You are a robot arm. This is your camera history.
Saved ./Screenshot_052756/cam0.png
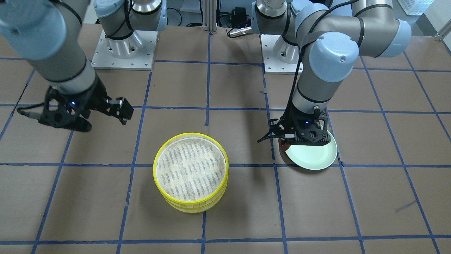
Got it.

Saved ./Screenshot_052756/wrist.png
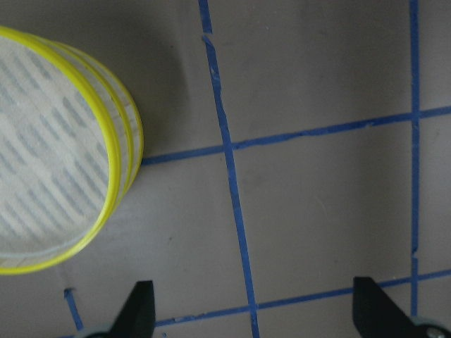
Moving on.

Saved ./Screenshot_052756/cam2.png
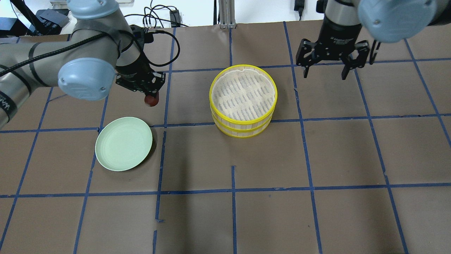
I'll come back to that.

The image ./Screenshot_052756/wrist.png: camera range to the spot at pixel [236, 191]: 42 cm
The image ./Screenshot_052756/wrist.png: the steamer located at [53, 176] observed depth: 32 cm
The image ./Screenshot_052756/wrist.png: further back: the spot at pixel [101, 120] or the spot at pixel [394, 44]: The spot at pixel [394, 44]
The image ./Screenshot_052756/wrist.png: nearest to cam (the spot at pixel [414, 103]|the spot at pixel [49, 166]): The spot at pixel [49, 166]
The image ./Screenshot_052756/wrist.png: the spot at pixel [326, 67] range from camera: 39 cm
